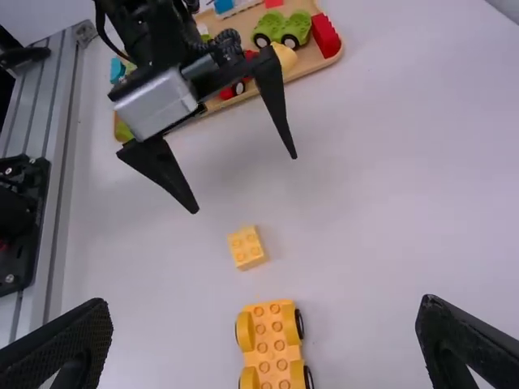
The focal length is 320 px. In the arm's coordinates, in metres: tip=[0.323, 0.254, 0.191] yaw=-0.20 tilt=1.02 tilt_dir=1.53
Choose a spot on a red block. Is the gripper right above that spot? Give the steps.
Red block: at (326, 36)
Going straight down, the gripper lands at: (328, 364)
Gap right in the picture ≈ 0.048 m
Gap up in the picture ≈ 0.406 m
Picture right, in the arm's axes = (cos(yaw), sin(yaw)) = (cos(-0.20), sin(-0.20)) = (0.980, -0.199)
Picture up, in the arm's axes = (-sin(yaw), cos(yaw)) = (0.199, 0.980)
Move = gap right × picture right + gap up × picture up = 0.048 × (0.980, -0.199) + 0.406 × (0.199, 0.980) = (0.128, 0.388) m
Goal = tip + move = (0.323, 0.254) + (0.128, 0.388) = (0.451, 0.642) m
Length of the move = √(0.128² + 0.388²) = 0.409 m
Lined up (within 0.02 m)? 0.409 ≥ 0.02, so no
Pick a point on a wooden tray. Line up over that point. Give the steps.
Wooden tray: at (319, 66)
Going straight down, the gripper lands at: (328, 364)
Gap right in the picture ≈ 0.033 m, ignoring height (the point only appears left of the landing spot because of the viewpoint)
Gap up in the picture ≈ 0.379 m
Picture right, in the arm's axes = (cos(yaw), sin(yaw)) = (cos(-0.20), sin(-0.20)) = (0.980, -0.199)
Picture up, in the arm's axes = (-sin(yaw), cos(yaw)) = (0.199, 0.980)
Move = gap right × picture right + gap up × picture up = 0.033 × (0.980, -0.199) + 0.379 × (0.199, 0.980) = (0.108, 0.365) m
Goal = tip + move = (0.323, 0.254) + (0.108, 0.365) = (0.431, 0.619) m
Length of the move = √(0.108² + 0.365²) = 0.381 m
Lined up before the move (within 0.02 m)? 0.381 ≥ 0.02, so no
